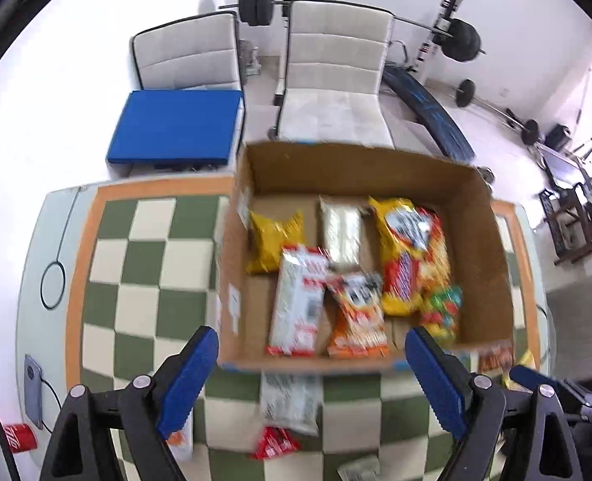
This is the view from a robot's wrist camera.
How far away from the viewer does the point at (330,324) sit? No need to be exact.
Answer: About 31 centimetres
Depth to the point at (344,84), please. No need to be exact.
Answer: About 94 centimetres
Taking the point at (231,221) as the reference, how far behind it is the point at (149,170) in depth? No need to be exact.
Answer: About 51 centimetres
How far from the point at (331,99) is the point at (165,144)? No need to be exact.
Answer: About 67 centimetres
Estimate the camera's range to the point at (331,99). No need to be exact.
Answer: About 94 centimetres
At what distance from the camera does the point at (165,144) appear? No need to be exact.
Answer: About 71 centimetres
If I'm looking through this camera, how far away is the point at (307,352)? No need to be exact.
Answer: About 30 centimetres
